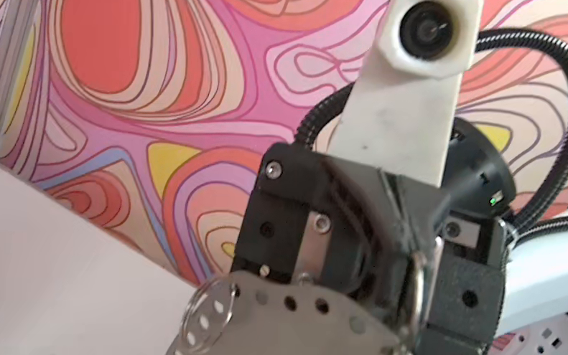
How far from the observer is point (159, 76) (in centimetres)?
76.4

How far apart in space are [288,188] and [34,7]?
29.98 inches

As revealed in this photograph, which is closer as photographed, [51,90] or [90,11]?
[90,11]

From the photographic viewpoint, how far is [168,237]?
0.860 metres

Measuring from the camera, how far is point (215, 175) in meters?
0.801

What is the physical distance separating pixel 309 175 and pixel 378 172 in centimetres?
2.9

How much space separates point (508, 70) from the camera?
0.677 meters

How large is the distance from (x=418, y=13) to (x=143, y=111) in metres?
0.661

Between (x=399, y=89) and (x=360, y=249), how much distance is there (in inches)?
2.78

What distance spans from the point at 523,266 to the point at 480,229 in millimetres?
183

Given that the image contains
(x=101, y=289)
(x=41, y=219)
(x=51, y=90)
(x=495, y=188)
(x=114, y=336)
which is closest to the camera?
(x=495, y=188)

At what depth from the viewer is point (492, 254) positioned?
21.2 centimetres

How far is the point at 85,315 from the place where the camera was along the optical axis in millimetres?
640

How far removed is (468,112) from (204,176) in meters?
0.414

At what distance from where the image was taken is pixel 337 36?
695 mm

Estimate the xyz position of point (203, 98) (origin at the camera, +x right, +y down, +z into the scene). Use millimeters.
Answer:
(-132, -121, 762)

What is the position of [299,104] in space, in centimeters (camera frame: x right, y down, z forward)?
(2.1, -10.7, 73.6)

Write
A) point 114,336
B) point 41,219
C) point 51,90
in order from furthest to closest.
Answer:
point 51,90 > point 41,219 > point 114,336

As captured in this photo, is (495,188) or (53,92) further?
(53,92)

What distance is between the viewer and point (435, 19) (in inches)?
7.80

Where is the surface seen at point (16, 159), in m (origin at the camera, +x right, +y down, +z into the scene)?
(-0.508, -0.033, 0.870)

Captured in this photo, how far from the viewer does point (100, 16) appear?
752 millimetres

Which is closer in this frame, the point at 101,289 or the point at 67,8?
the point at 101,289
